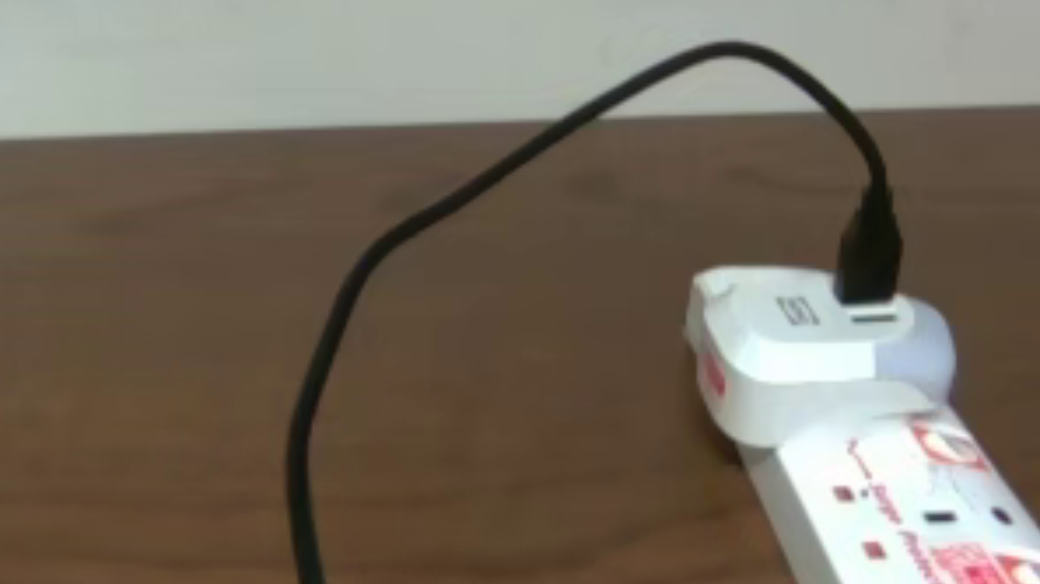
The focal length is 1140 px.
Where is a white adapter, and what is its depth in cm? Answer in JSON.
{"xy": [908, 533], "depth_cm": 29.7}
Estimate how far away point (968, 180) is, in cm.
51.8
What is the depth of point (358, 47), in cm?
59.3
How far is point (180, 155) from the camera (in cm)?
59.7
